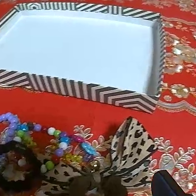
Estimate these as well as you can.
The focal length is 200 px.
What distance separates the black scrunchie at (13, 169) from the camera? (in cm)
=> 21.5
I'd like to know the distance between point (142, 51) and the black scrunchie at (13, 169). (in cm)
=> 27.6
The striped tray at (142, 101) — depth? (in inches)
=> 9.9
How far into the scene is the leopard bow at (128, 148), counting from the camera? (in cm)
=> 21.2
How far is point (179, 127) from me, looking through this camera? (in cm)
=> 25.5
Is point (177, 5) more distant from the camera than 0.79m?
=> Nope.
